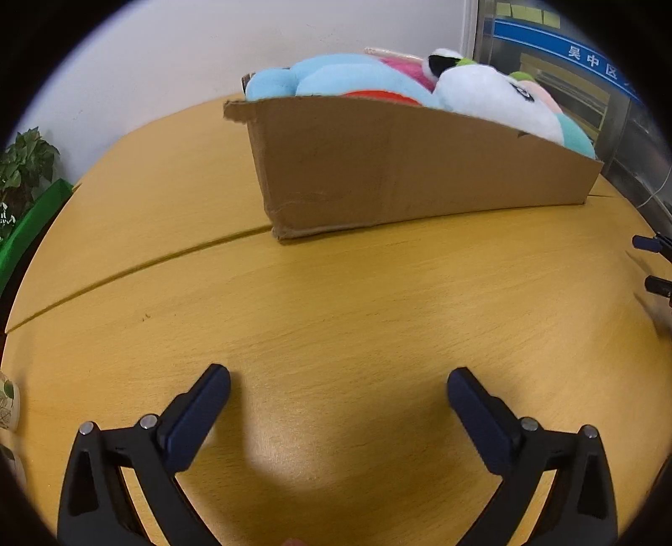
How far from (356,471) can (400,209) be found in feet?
0.525

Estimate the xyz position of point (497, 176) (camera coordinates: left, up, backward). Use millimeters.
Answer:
(-127, 91, -162)

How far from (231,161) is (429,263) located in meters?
0.241

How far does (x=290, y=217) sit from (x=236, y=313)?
0.066 meters

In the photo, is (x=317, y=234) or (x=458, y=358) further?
(x=317, y=234)

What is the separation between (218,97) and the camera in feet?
1.966

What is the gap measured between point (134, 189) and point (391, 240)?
0.328 meters

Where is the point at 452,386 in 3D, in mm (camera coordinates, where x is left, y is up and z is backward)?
(-52, -43, -103)

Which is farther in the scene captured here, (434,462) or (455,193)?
(455,193)

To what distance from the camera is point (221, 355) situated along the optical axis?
126mm

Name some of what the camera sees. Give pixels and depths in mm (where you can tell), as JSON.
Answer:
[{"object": "green ledge", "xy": [30, 223]}, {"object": "yellow wooden table", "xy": [336, 303], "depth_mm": 146}, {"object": "white panda", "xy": [492, 97], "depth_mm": 136}, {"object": "shallow cardboard box", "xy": [412, 168], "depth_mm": 142}]

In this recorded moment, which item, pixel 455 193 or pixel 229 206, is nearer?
pixel 455 193

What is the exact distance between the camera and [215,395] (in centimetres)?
9.4

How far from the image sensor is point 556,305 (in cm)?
14.3

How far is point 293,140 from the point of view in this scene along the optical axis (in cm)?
11.0

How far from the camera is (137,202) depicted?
0.721 ft

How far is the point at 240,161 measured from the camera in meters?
0.249

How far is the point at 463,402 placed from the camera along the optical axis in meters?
0.090
